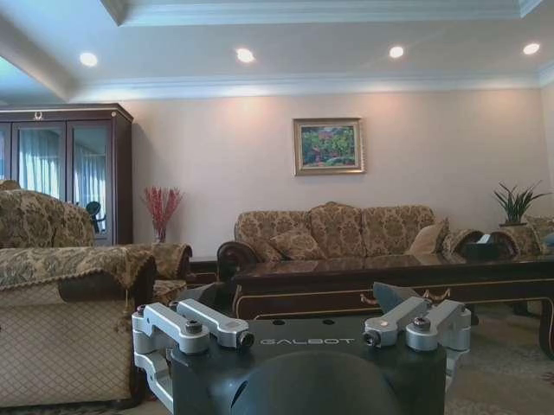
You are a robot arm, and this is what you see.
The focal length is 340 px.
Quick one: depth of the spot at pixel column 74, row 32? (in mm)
Roughly 2898 mm from the viewpoint.
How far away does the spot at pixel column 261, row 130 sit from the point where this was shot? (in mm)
It's roughly 3822 mm from the lens.
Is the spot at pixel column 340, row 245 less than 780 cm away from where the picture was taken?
Yes.
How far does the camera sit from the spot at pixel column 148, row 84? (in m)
3.790 m, roughly.
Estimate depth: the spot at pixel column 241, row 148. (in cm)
It's about 379.6 cm away.
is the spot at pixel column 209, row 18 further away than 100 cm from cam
Yes.
